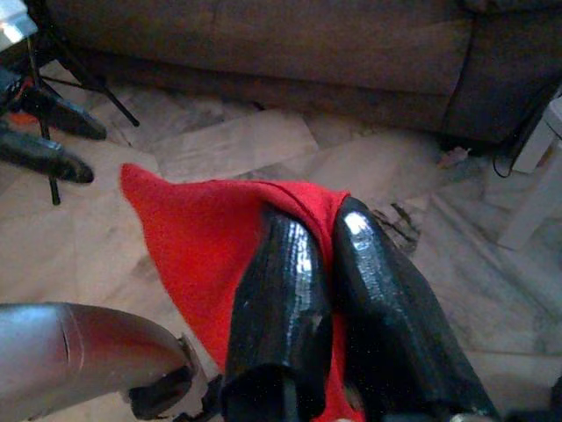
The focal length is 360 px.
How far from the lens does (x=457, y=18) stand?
0.824m

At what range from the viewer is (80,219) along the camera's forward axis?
108.4 cm

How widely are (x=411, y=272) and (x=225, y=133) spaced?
1230 millimetres

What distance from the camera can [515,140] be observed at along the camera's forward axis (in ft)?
3.127

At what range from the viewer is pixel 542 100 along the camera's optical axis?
0.854 metres

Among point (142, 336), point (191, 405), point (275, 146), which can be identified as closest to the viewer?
point (142, 336)

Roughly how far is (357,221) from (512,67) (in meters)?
0.983

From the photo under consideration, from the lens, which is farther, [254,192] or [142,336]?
[142,336]

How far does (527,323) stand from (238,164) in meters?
0.867

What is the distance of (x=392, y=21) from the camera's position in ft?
2.783

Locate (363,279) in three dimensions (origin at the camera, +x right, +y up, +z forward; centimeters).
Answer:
(1.4, -1.3, 6.2)

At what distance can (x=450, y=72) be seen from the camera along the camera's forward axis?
87.3cm

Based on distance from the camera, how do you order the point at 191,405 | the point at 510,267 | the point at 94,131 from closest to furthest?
the point at 94,131
the point at 191,405
the point at 510,267

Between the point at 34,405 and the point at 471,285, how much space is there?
0.858m

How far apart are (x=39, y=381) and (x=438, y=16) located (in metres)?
0.978

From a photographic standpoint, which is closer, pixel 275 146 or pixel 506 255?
pixel 506 255

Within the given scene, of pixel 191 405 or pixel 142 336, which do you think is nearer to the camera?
pixel 142 336

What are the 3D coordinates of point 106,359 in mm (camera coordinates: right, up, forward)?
(-170, -147, 343)

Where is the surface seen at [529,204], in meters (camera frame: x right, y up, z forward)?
(0.532, 0.005, 0.762)

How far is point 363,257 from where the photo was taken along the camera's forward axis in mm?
64

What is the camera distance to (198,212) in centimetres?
11.0

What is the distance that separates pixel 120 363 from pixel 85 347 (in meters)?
0.052

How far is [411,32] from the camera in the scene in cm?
84.3
